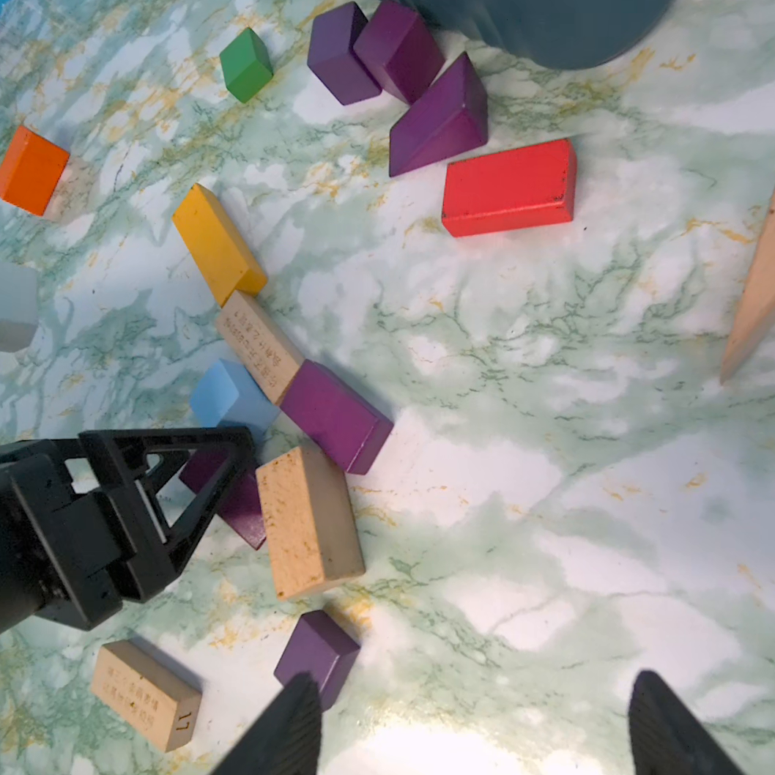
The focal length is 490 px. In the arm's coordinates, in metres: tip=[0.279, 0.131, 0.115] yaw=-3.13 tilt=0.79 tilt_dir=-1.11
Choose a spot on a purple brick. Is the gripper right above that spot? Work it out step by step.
Purple brick: pixel (239, 497)
Going straight down, the gripper lands at: (572, 623)
Gap right in the picture ≈ -0.173 m
Gap up in the picture ≈ 0.049 m
Picture right, in the arm's axes = (cos(yaw), sin(yaw)) = (cos(-3.13), sin(-3.13)) = (-1.000, -0.012)
Picture up, in the arm's axes = (-sin(yaw), cos(yaw)) = (0.012, -1.000)
Move = gap right × picture right + gap up × picture up = -0.173 × (-1.000, -0.012) + 0.049 × (0.012, -1.000) = (0.174, -0.047) m
New position = tip + move = (0.279, 0.131) + (0.174, -0.047) = (0.453, 0.084) m
Length of the move = √(0.174² + (-0.047)²) = 0.180 m
Lined up (within 0.02 m)? 0.180 ≥ 0.02, so no
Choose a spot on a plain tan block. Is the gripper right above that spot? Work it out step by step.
Plain tan block: pixel (310, 522)
Going straight down, the gripper lands at: (572, 623)
Gap right in the picture ≈ -0.108 m
Gap up in the picture ≈ 0.035 m
Picture right, in the arm's axes = (cos(yaw), sin(yaw)) = (cos(-3.13), sin(-3.13)) = (-1.000, -0.012)
Picture up, in the arm's axes = (-sin(yaw), cos(yaw)) = (0.012, -1.000)
Move = gap right × picture right + gap up × picture up = -0.108 × (-1.000, -0.012) + 0.035 × (0.012, -1.000) = (0.108, -0.034) m
New position = tip + move = (0.279, 0.131) + (0.108, -0.034) = (0.387, 0.097) m
Length of the move = √(0.108² + (-0.034)²) = 0.113 m
Lined up (within 0.02 m)? 0.113 ≥ 0.02, so no
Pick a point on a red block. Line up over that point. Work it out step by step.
Red block: pixel (508, 189)
Going straight down, the gripper lands at: (572, 623)
Gap right in the picture ≈ -0.018 m
Gap up in the picture ≈ 0.171 m
Picture right, in the arm's axes = (cos(yaw), sin(yaw)) = (cos(-3.13), sin(-3.13)) = (-1.000, -0.012)
Picture up, in the arm's axes = (-sin(yaw), cos(yaw)) = (0.012, -1.000)
Move = gap right × picture right + gap up × picture up = -0.018 × (-1.000, -0.012) + 0.171 × (0.012, -1.000) = (0.020, -0.171) m
New position = tip + move = (0.279, 0.131) + (0.020, -0.171) = (0.299, -0.040) m
Length of the move = √(0.020² + (-0.171)²) = 0.172 m
Lined up before moving (within 0.02 m)? 0.172 ≥ 0.02, so no
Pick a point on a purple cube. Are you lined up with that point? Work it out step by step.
Purple cube: pixel (318, 650)
Going straight down, the gripper lands at: (572, 623)
Gap right in the picture ≈ -0.112 m
Gap up in the picture ≈ -0.017 m
Picture right, in the arm's axes = (cos(yaw), sin(yaw)) = (cos(-3.13), sin(-3.13)) = (-1.000, -0.012)
Picture up, in the arm's axes = (-sin(yaw), cos(yaw)) = (0.012, -1.000)
Move = gap right × picture right + gap up × picture up = -0.112 × (-1.000, -0.012) + (-0.017) × (0.012, -1.000) = (0.112, 0.018) m
New position = tip + move = (0.279, 0.131) + (0.112, 0.018) = (0.391, 0.149) m
Length of the move = √(0.112² + 0.018²) = 0.113 m
Lined up (within 0.02 m)? 0.113 ≥ 0.02, so no
